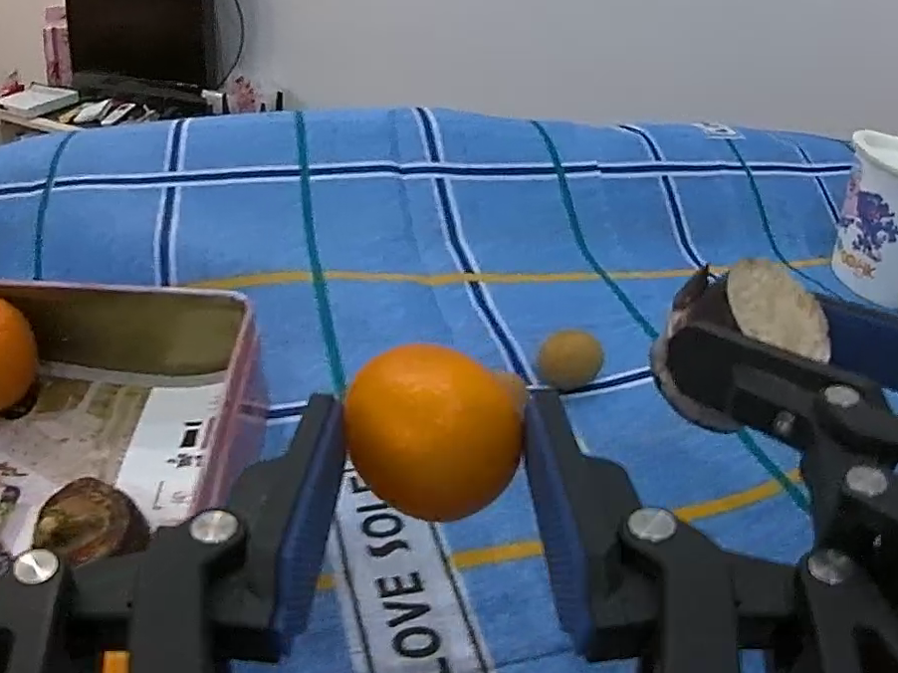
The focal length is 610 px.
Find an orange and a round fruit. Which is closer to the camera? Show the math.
Orange: at (431, 422), depth ≈ 11.3 cm
Round fruit: at (569, 359), depth ≈ 24.9 cm
Comparison: 11.3 < 24.9
Answer: orange
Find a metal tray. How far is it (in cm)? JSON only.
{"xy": [111, 329], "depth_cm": 22.4}
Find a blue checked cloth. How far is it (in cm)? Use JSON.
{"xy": [364, 229], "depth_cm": 32.7}
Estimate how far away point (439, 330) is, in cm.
28.0
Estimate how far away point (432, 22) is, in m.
1.403
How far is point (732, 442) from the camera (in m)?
0.223
